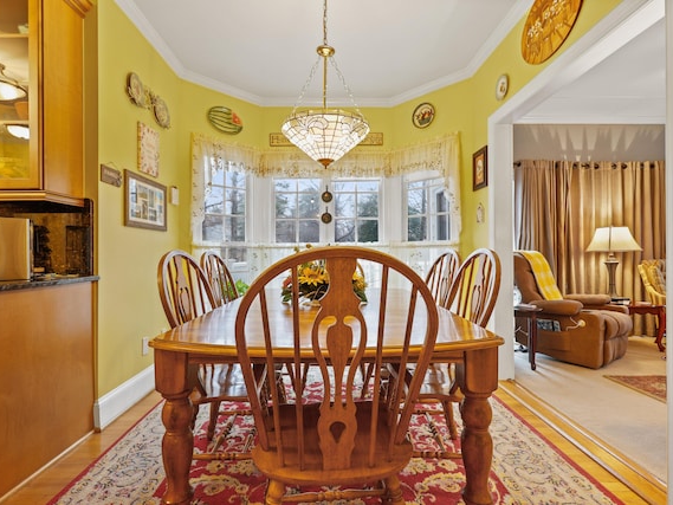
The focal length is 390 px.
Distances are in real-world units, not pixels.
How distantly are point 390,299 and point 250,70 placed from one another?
2.66 metres

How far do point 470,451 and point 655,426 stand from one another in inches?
70.3

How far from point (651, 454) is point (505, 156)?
6.97 ft

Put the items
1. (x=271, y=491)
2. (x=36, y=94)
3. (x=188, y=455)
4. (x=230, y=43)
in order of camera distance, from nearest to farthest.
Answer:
(x=271, y=491) → (x=188, y=455) → (x=36, y=94) → (x=230, y=43)

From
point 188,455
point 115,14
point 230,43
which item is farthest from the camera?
point 230,43

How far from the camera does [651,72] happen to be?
11.6 feet

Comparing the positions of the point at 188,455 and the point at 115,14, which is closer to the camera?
the point at 188,455

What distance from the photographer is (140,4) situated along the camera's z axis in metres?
2.62

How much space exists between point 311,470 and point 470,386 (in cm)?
54

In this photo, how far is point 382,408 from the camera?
53.1 inches

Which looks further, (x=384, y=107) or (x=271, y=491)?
(x=384, y=107)

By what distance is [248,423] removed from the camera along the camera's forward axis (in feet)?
7.38

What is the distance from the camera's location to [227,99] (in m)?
3.97

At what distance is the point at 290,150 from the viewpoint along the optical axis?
421 cm

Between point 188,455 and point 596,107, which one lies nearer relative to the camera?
point 188,455

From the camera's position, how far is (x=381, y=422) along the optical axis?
123 cm

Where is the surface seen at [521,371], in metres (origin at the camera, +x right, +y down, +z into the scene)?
(1.56, 1.01, 3.38)

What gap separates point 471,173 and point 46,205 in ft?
10.7

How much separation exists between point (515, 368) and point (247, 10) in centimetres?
352

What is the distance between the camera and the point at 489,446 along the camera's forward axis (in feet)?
4.17

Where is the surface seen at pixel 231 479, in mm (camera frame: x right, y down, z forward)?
(-458, 985, 1695)

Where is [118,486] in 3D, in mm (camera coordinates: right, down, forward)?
(-925, 995, 1646)

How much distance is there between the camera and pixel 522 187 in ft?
15.9
